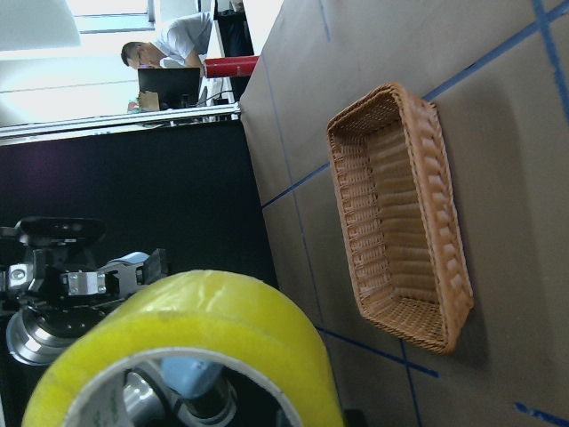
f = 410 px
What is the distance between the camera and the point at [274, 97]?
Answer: The camera is 115.0 cm from the point at [274, 97].
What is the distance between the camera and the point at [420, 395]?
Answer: The camera is 69.9 cm from the point at [420, 395].
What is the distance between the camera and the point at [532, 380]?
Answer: The camera is 46.4 cm from the point at [532, 380].
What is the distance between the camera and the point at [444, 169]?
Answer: The camera is 52.7 cm from the point at [444, 169].
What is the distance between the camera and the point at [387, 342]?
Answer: The camera is 78.1 cm from the point at [387, 342].
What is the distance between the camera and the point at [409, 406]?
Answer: The camera is 74.2 cm from the point at [409, 406].
